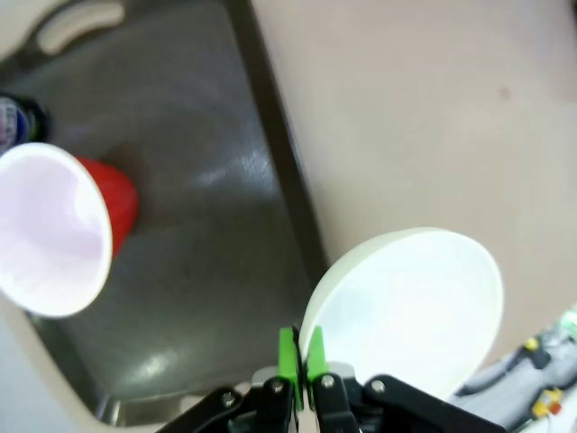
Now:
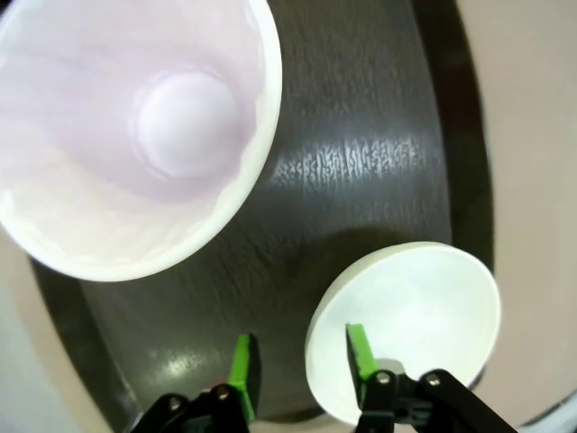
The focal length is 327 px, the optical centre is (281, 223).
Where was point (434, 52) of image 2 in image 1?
[260, 102]
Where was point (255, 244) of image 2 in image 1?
[142, 265]
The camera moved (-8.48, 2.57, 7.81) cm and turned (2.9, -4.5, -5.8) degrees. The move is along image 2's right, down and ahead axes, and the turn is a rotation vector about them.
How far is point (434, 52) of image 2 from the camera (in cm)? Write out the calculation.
In image 1: (260, 102)
Lens distortion: too large to triangulate
Depth by eye: about 17.3 cm
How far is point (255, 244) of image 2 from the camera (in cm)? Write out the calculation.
In image 1: (142, 265)
Lens distortion: too large to triangulate
Depth by eye: about 18.6 cm
